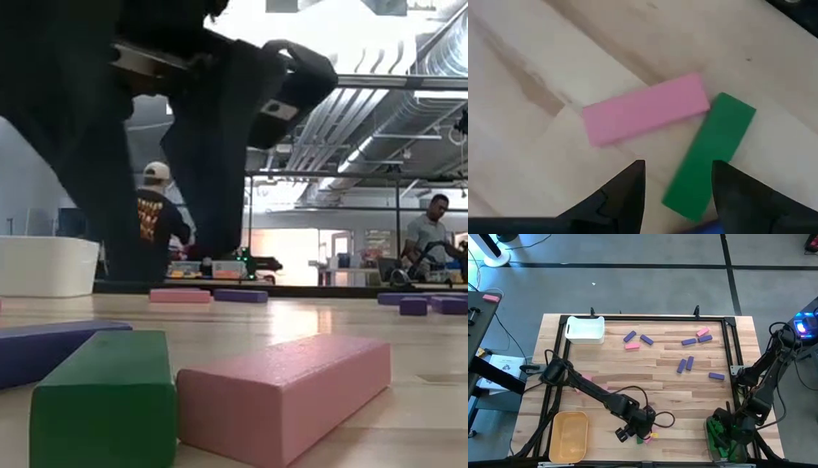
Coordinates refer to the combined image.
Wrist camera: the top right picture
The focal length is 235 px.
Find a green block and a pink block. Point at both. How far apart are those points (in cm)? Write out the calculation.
Green block: at (711, 155), depth ≈ 13.7 cm
Pink block: at (643, 108), depth ≈ 14.0 cm
Gap across the image ≈ 4.8 cm
Depth gap = 14.0 − 13.7 = 0.3 cm
Distance = √(gap across the image² + depth gap²) = √(4.8² + 0.3²) = 4.8 cm
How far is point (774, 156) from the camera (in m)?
0.15
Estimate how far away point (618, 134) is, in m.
0.14
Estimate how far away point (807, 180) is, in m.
0.15
